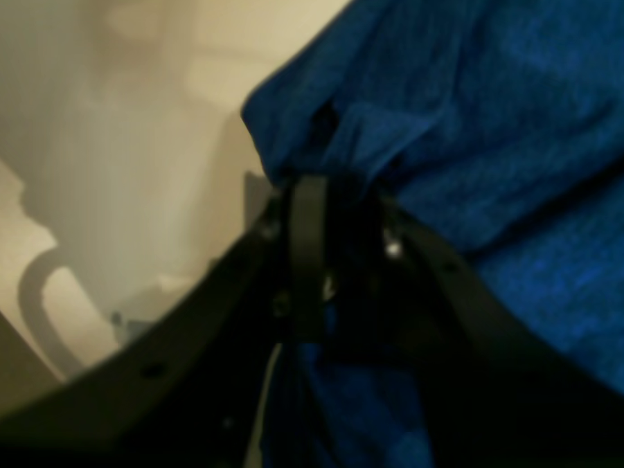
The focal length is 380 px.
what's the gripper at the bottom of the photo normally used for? grabbing and holding things
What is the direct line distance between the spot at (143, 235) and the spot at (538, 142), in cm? 16.2
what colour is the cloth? the cloth is dark blue.
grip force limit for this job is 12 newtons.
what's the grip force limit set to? 12 newtons
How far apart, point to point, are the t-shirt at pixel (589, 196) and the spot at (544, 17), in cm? 5.6
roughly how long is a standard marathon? about 42 kilometres
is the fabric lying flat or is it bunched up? it's bunched up, with lots of folds and creases.
